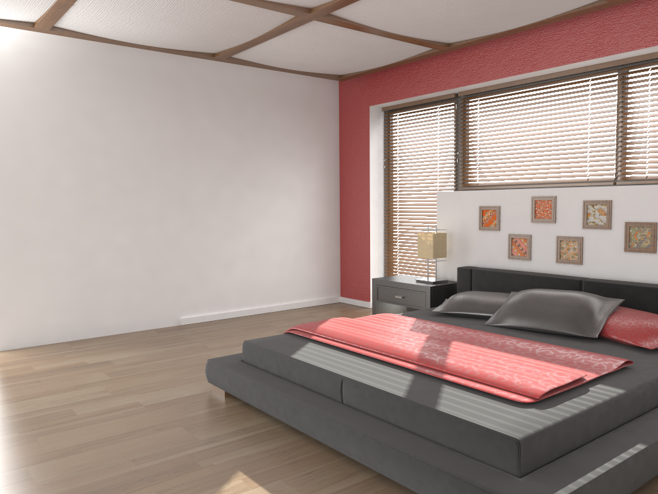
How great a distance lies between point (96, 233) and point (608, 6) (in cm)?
417

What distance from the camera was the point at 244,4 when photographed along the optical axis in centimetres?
363

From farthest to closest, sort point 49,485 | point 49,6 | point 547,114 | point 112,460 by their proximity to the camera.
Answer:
1. point 547,114
2. point 49,6
3. point 112,460
4. point 49,485

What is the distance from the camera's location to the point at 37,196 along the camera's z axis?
447cm

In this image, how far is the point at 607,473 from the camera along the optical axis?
6.32 feet

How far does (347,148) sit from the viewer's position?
619cm

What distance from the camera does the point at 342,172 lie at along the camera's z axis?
6.27 m

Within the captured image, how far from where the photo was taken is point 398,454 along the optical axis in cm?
212

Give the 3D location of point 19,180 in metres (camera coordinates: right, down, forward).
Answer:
(-2.38, -0.51, 4.38)

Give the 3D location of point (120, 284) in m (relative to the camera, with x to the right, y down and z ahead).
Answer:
(-1.79, 0.32, 4.90)

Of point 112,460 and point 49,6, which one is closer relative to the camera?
point 112,460

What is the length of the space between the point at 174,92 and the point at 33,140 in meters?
1.26

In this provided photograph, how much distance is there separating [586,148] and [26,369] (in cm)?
430

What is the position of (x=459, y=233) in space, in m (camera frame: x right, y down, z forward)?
(1.13, -0.12, 4.92)

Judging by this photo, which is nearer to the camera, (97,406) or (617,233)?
(97,406)

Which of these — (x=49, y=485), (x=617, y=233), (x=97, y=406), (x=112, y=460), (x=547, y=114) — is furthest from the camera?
(x=547, y=114)

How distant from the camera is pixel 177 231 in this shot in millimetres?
5189

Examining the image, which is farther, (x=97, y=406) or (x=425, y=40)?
(x=425, y=40)

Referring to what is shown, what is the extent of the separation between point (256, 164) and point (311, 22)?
6.19 feet

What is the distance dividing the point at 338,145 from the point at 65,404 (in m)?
4.03

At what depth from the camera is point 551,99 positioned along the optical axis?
14.9ft

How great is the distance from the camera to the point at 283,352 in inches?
120

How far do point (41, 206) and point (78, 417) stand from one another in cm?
217
